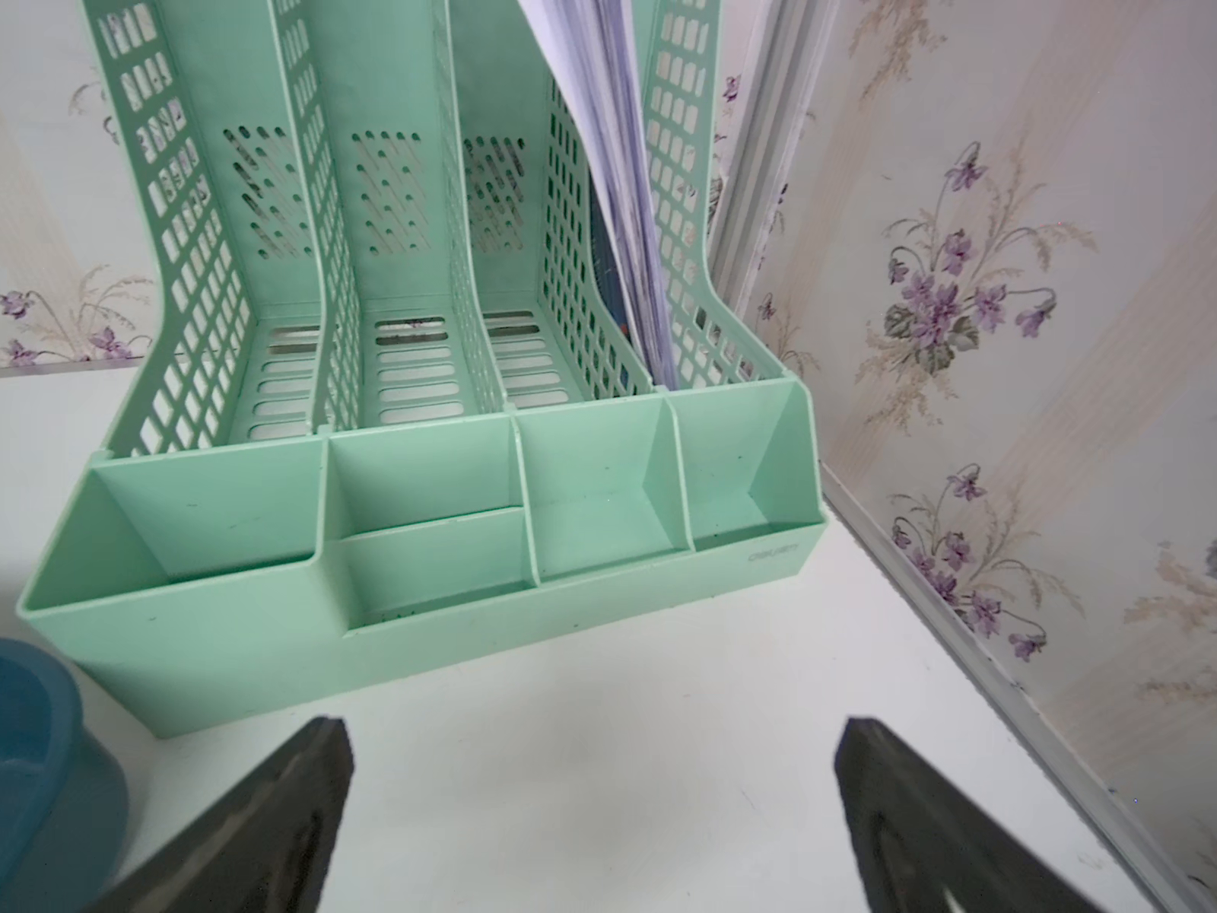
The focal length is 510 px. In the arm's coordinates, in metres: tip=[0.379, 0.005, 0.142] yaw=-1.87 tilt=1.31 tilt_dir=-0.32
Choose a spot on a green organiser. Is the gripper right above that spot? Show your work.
Green organiser: pixel (398, 477)
Where the gripper would land: (547, 906)
Offset right in the image ≈ -0.081 m
Offset up in the image ≈ 0.136 m
Image right, in the arm's axes = (cos(yaw), sin(yaw)) = (cos(-1.87), sin(-1.87)) = (-0.295, -0.956)
Image up, in the arm's axes = (-sin(yaw), cos(yaw)) = (0.956, -0.295)
Move = offset right × image right + offset up × image up = -0.081 × (-0.295, -0.956) + 0.136 × (0.956, -0.295) = (0.154, 0.037) m
New position = tip + move = (0.379, 0.005) + (0.154, 0.037) = (0.533, 0.042) m
Length of the move = √(0.154² + 0.037²) = 0.158 m
Lined up (within 0.02 m)? 0.158 ≥ 0.02, so no
